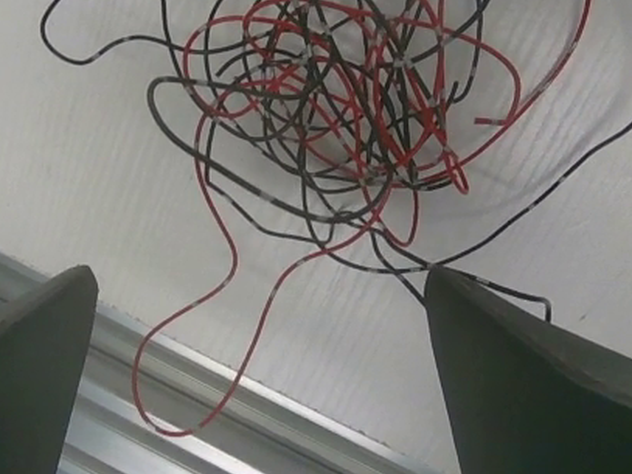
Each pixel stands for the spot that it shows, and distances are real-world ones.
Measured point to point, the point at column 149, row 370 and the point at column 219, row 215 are 3 in apart.
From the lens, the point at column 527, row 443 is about 4 in away.
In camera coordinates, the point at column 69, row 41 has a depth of 9 in.
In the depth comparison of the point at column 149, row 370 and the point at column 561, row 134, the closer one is the point at column 561, row 134.
